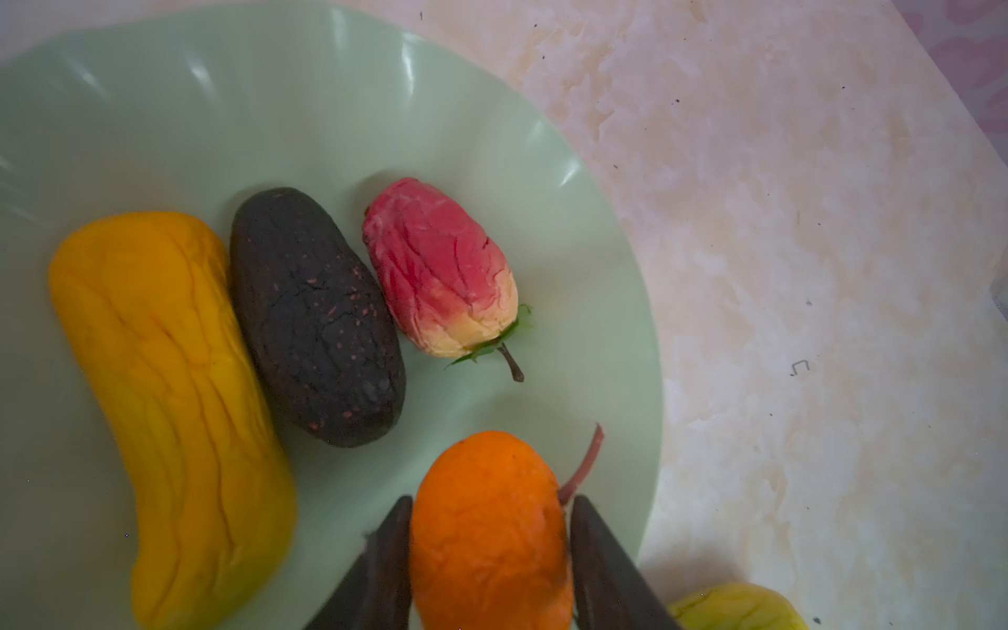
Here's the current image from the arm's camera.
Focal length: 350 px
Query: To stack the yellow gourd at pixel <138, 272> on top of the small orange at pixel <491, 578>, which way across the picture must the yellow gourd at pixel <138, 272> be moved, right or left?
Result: right
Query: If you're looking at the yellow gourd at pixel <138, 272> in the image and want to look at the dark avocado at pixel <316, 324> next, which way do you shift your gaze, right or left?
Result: right
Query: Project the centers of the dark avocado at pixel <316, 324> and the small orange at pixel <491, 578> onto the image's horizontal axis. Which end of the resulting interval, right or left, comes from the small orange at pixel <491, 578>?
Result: right
